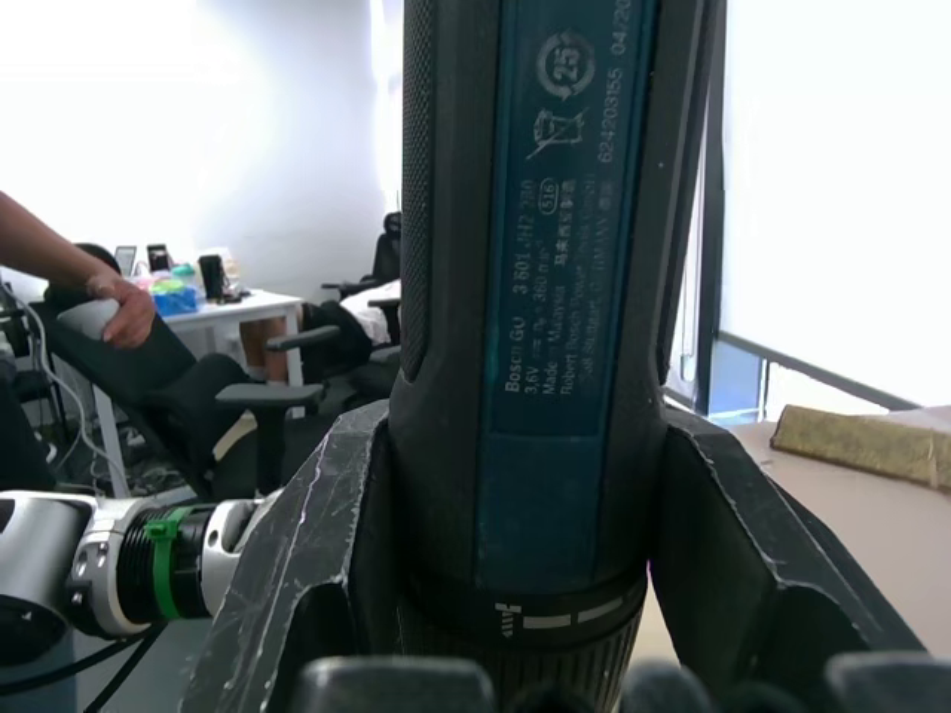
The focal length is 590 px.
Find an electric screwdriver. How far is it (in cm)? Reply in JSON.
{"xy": [543, 103], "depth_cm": 5.8}
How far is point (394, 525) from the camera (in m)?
0.079
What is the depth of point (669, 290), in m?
0.066
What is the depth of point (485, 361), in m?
0.065
